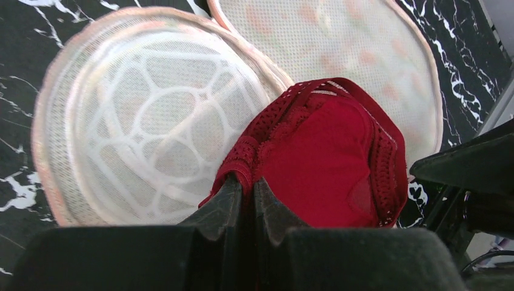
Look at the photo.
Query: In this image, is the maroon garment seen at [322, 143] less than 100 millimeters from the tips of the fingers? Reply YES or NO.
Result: YES
